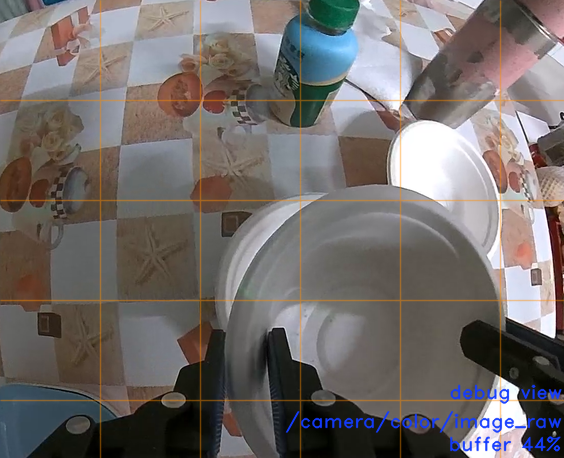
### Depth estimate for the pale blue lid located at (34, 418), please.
Approx. 0.156 metres

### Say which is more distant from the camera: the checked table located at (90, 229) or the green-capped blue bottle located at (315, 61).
The checked table

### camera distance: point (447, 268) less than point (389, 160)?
Yes

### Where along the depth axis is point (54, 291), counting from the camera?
Approx. 0.198 metres

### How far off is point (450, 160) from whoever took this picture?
Approx. 0.265 metres

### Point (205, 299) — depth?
Approx. 0.221 metres

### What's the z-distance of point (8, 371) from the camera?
Approx. 0.170 metres

